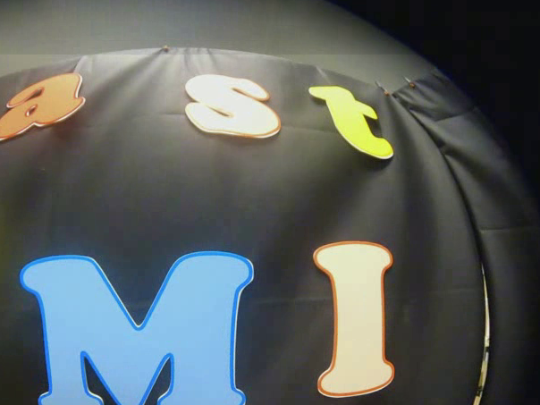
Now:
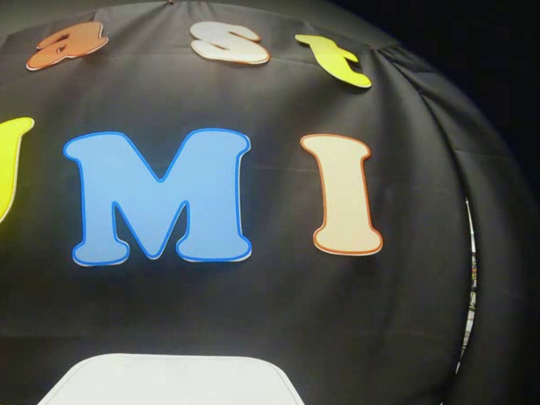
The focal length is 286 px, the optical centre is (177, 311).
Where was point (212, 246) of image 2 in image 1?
[199, 401]
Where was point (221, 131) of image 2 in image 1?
[217, 255]
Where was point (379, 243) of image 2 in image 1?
[390, 376]
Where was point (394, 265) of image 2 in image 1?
[402, 390]
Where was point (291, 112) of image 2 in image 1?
[303, 210]
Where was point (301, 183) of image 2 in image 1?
[310, 316]
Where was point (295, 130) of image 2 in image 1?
[307, 239]
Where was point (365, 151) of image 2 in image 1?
[386, 259]
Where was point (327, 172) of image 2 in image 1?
[342, 296]
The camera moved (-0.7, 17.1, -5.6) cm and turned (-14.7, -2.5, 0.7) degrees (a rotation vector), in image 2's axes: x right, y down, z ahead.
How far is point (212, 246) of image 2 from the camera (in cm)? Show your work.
Match in image 1: (199, 401)
Lens distortion: too large to triangulate
Depth by eye ≈ 47.4 cm
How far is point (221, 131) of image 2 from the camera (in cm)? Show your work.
Match in image 1: (217, 255)
Lens distortion: too large to triangulate
Depth by eye ≈ 41.0 cm
